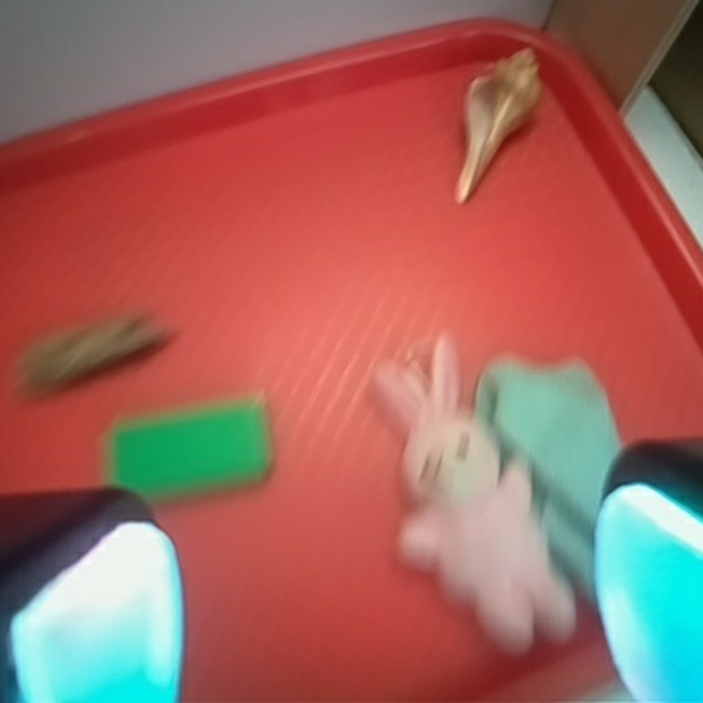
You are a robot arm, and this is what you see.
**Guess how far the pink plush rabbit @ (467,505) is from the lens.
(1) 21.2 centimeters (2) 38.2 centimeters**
(1) 21.2 centimeters

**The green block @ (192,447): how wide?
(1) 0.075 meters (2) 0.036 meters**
(2) 0.036 meters

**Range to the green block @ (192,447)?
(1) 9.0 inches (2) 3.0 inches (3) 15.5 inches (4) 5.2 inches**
(1) 9.0 inches

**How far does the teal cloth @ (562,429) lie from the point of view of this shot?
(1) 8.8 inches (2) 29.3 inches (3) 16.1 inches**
(1) 8.8 inches

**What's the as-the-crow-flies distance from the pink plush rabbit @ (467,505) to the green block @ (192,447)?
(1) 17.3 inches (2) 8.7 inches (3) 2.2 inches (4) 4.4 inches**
(4) 4.4 inches

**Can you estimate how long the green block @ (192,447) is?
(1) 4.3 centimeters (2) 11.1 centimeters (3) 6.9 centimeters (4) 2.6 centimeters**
(3) 6.9 centimeters

